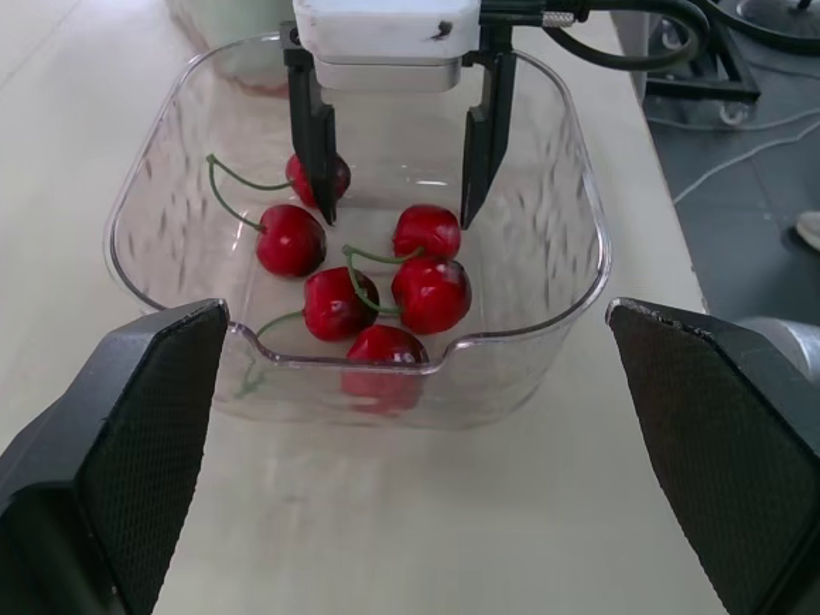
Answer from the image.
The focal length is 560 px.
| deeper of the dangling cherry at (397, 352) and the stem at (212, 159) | stem |
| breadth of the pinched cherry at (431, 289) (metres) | 0.03 |
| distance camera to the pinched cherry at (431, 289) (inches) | 8 |
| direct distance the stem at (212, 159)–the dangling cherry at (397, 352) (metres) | 0.13 |
